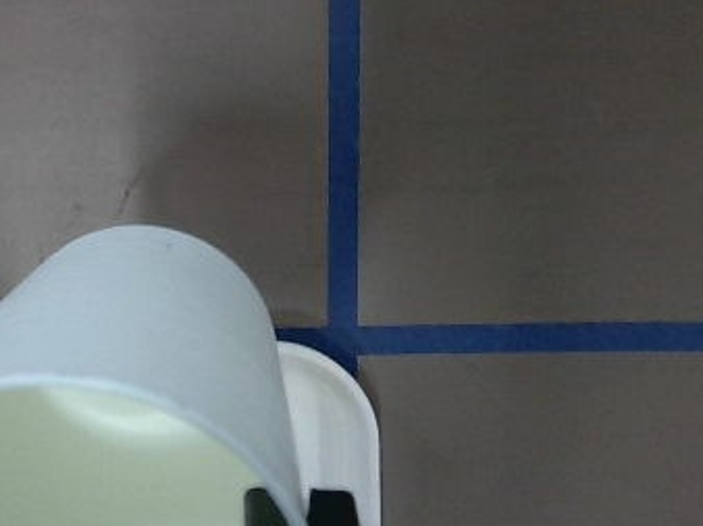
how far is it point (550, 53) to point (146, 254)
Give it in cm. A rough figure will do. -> About 17 centimeters.
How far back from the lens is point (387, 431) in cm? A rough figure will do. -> About 33 centimeters.
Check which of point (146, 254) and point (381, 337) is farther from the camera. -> Point (381, 337).
